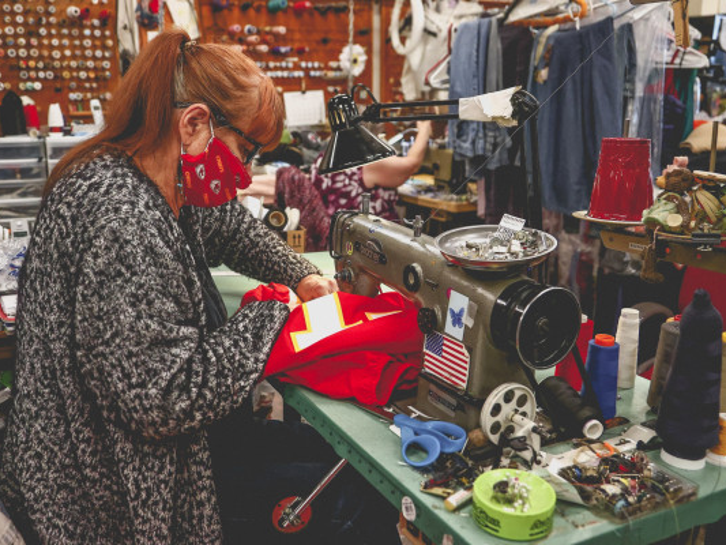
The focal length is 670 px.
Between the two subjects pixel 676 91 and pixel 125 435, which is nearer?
pixel 125 435

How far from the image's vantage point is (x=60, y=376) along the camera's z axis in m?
1.31

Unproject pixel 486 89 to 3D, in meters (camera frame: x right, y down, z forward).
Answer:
(0.73, -1.08, 3.94)

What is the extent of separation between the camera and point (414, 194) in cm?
476

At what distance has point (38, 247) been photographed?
133cm

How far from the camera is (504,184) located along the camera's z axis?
13.1 ft

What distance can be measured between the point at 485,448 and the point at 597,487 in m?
0.20

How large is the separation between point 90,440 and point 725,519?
56.1 inches

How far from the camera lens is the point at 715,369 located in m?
1.14

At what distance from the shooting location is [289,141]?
14.8ft

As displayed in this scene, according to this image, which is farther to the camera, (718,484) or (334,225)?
(334,225)

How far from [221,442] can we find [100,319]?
2.30 feet

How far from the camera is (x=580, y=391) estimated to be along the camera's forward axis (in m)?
1.44

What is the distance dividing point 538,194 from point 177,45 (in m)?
0.82

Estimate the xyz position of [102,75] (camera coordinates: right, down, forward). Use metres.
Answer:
(-2.10, -1.59, 5.36)

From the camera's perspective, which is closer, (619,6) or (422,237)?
(422,237)

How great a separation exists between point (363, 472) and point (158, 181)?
751 mm

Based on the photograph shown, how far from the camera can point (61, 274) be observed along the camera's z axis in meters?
1.29

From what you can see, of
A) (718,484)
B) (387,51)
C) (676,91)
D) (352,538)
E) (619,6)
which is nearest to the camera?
(718,484)

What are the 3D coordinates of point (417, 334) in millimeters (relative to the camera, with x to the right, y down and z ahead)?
(125, 142, 1526)

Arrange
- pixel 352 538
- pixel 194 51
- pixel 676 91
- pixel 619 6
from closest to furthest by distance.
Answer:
pixel 194 51
pixel 352 538
pixel 619 6
pixel 676 91

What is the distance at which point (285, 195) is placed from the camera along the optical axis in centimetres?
324

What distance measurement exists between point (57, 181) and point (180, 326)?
420 millimetres
